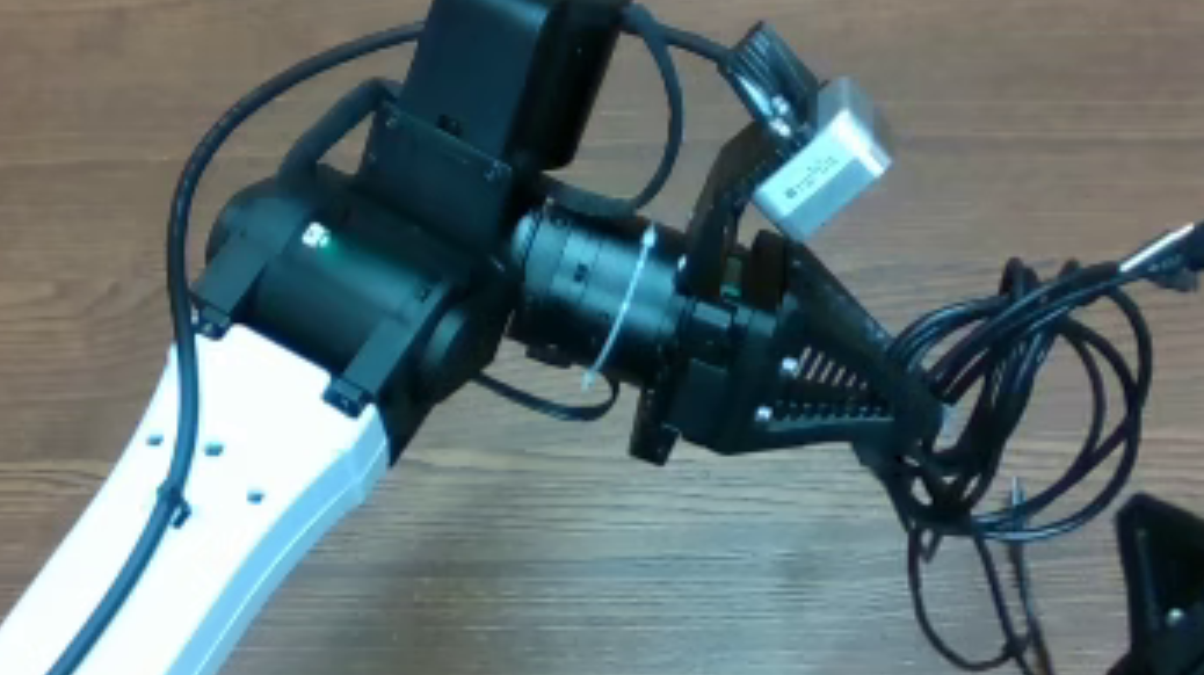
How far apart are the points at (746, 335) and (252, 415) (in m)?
0.162
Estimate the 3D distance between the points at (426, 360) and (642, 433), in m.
0.089
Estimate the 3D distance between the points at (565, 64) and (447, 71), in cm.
3.8
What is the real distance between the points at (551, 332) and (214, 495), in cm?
14.8
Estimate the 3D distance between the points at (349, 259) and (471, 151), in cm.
5.7
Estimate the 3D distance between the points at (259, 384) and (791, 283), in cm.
18.4
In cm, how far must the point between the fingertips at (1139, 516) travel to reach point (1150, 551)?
1.9
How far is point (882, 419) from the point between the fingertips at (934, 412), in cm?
2.0
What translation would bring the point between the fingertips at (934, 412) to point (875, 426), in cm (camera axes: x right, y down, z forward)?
-2.2, 0.5, -0.3
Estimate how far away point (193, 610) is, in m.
0.437
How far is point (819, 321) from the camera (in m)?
0.530
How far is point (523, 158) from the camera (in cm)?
51.4
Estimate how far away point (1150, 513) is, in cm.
61.1
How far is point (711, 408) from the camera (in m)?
0.549
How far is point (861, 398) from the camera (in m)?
0.569
